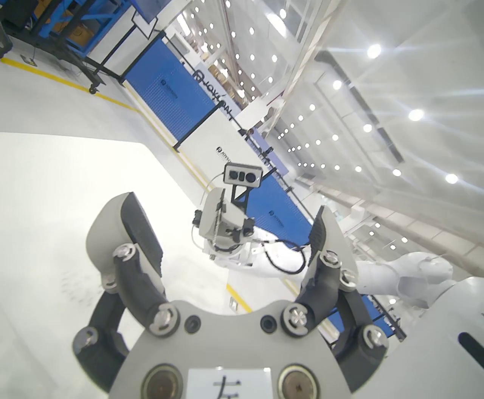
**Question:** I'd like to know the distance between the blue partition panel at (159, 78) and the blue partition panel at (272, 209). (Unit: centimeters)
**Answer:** Somewhere around 309.3cm.

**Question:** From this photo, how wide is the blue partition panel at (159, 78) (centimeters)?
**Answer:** It measures about 90.2cm.

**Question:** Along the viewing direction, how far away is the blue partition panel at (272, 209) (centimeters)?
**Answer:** I'd say 346.8cm.

